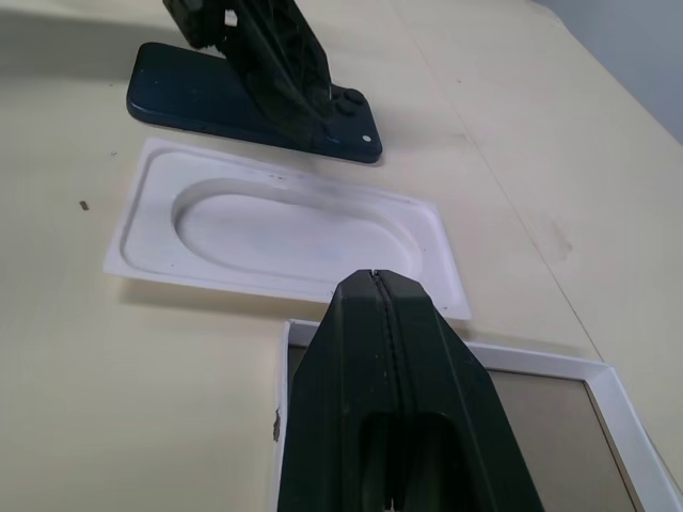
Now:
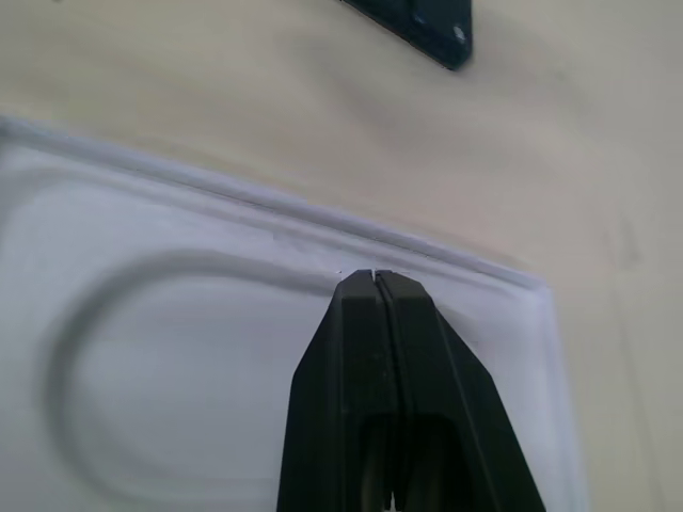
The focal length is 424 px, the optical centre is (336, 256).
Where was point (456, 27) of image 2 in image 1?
[364, 136]
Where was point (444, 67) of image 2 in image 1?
[364, 164]
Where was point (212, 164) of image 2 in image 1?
[218, 280]
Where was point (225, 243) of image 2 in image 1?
[240, 328]
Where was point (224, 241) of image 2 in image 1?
[239, 327]
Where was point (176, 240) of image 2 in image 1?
[208, 335]
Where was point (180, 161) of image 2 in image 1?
[197, 285]
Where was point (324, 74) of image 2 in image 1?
[278, 196]
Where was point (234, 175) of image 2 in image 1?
[234, 283]
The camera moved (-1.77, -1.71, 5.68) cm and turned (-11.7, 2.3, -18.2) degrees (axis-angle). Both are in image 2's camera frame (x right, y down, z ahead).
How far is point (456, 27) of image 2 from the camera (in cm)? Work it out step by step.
Match in image 1: (364, 136)
Lens distortion: small
With the camera's turn undone = (364, 136) rotated by (11.7, -2.3, 18.2) degrees = (402, 51)
Shift in x = 402 − 456 = -54 px
Pixels from centre = 402 − 336 = 66 px
Depth = (focal length × move right − pixels from centre × move ahead) ÷ shift = (424 × (-1.77) − 66 × 5.68) ÷ (-54) = (-750.48 − 374.88) ÷ (-54) = -1125.36 ÷ (-54) = 20.8 cm
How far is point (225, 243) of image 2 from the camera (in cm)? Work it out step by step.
Match in image 1: (240, 328)
Lens distortion: small
With the camera's turn undone = (240, 328) rotated by (11.7, -2.3, 18.2) degrees = (219, 206)
Shift in y = 206 − 243 = -37 px
Pixels from centre = 206 − 256 = -50 px
Depth = (focal length × move down − pixels from centre × move ahead) ÷ shift = (424 × (-1.71) − (-50) × 5.68) ÷ (-37) = (-725.04 − (-284)) ÷ (-37) = -441.04 ÷ (-37) = 11.9 cm
